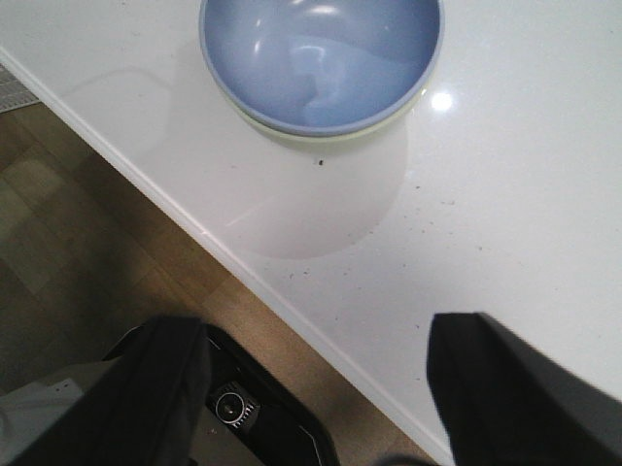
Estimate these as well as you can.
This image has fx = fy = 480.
Check whether the distance from the camera to the spot at pixel (31,238) is below 3000 millimeters. Return a boolean. -> True
What's the distance to the spot at pixel (337,259) from the camera position? Answer in mm. Answer in a sentence. -> Seen from the camera, the spot at pixel (337,259) lies at a depth of 302 millimeters.
Find the distance between the spot at pixel (461,160) and the spot at pixel (19,162). Answer in mm. Answer in a sentence. -> A string stretched from the spot at pixel (461,160) to the spot at pixel (19,162) would measure 1228 millimeters.
Pick the nearer of the spot at pixel (19,162) and the spot at pixel (236,313). Answer in a sentence. -> Looking at the spot at pixel (19,162) and the spot at pixel (236,313), what sits nearer the lens is the spot at pixel (236,313).
Guess how far the spot at pixel (368,183) is from the lens. Answer in mm. Answer in a sentence. -> From the viewpoint of this photo, the spot at pixel (368,183) is 317 millimeters away.
